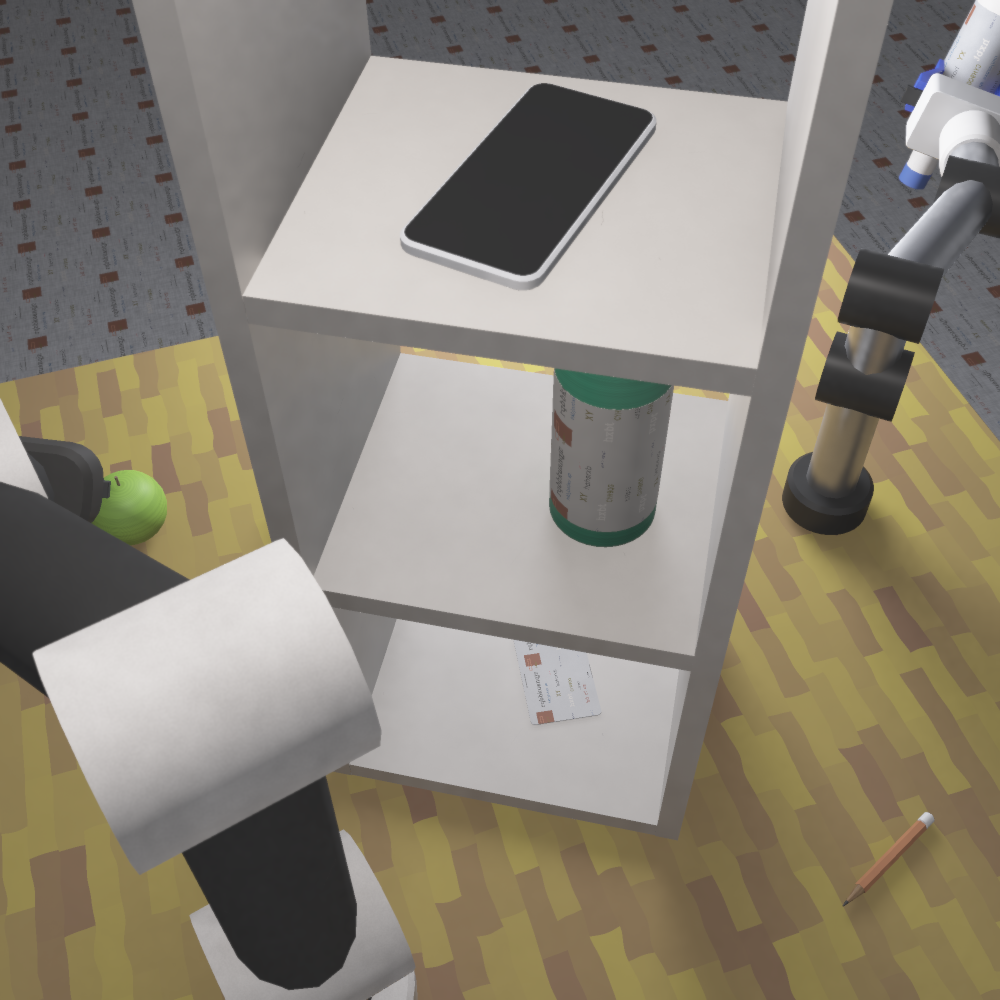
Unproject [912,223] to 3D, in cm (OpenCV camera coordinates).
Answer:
(85.9, -57.6, 247.7)

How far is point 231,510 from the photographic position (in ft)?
3.420

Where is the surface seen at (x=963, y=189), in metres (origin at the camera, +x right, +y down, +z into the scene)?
(0.373, -0.250, 0.958)

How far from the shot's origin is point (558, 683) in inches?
35.78

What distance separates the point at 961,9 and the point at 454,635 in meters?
2.771

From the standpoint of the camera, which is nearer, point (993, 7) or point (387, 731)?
point (387, 731)

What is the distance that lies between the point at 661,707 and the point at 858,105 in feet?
1.894

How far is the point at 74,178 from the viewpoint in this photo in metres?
2.602

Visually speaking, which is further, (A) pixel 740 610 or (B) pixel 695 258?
(A) pixel 740 610

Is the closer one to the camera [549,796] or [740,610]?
[549,796]

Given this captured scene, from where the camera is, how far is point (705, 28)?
2981mm

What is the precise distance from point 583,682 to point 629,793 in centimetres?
9.6

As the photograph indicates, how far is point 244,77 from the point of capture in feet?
1.607

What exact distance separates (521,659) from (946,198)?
1.639 feet

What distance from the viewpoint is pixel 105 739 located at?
40.1 centimetres

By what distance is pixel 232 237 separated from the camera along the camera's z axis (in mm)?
504

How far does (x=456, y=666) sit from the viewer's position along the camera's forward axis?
92.0 cm
